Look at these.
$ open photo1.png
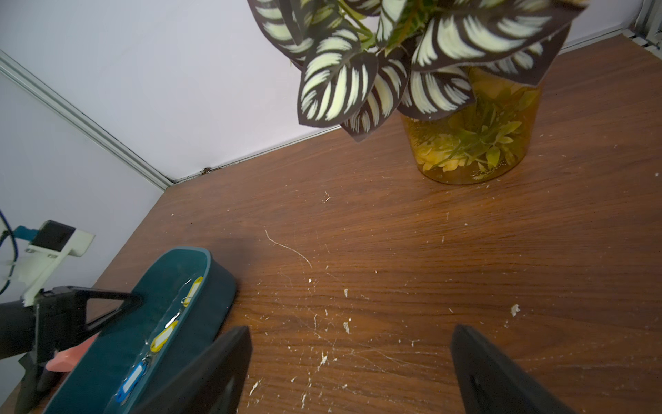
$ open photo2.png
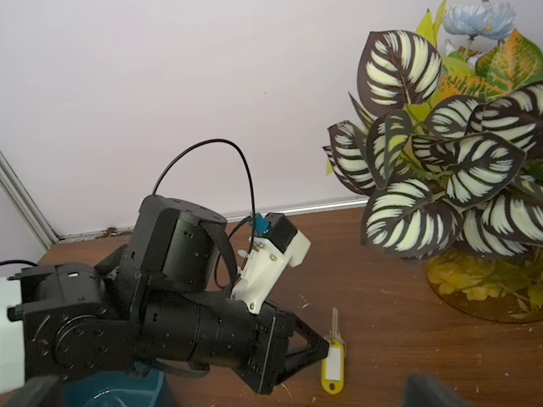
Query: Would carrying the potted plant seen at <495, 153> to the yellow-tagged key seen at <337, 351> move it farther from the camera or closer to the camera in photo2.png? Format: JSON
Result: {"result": "farther"}
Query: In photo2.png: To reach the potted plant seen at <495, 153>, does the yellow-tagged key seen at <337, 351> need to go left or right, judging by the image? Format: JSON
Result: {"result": "right"}
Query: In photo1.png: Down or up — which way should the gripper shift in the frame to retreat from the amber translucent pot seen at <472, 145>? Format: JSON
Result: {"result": "down"}
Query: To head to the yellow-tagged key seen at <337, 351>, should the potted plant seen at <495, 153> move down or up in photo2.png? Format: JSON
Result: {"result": "down"}
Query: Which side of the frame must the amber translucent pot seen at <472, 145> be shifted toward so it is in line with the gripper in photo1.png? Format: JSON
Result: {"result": "left"}
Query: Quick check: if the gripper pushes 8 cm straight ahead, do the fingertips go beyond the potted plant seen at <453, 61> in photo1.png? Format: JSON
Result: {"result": true}
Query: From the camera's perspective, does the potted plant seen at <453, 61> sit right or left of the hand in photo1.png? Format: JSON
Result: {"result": "right"}
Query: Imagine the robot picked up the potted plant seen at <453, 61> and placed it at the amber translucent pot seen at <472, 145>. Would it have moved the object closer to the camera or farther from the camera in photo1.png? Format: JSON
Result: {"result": "farther"}
